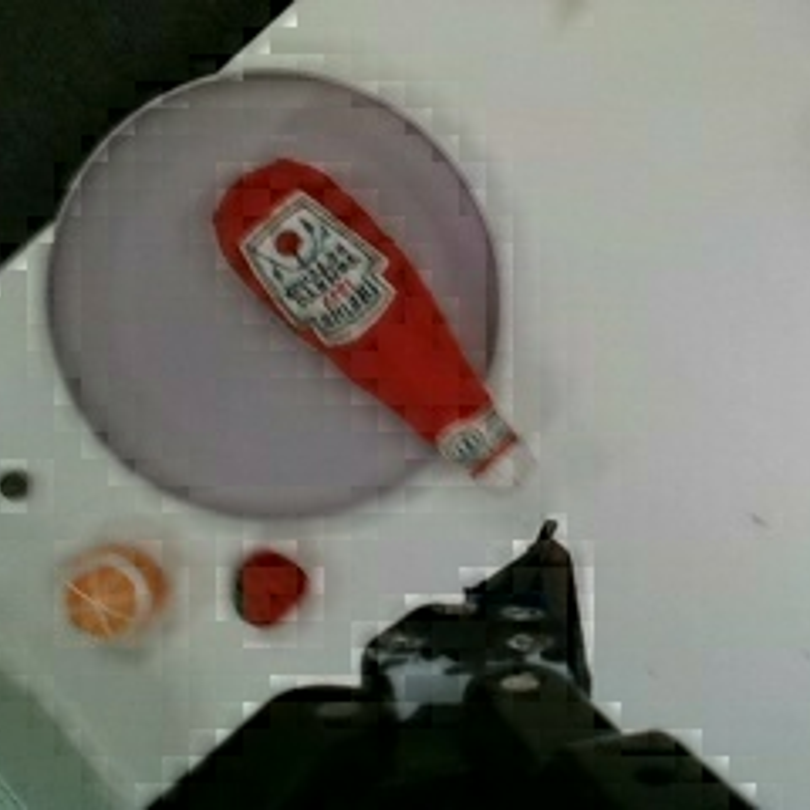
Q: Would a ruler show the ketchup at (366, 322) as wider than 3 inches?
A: No.
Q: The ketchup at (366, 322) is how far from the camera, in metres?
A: About 0.529 metres.
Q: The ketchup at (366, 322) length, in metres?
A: Around 0.210 metres, longest side.
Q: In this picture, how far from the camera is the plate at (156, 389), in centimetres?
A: Maybe 56.4 centimetres.
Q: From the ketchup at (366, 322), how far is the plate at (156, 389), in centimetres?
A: About 12.8 centimetres.
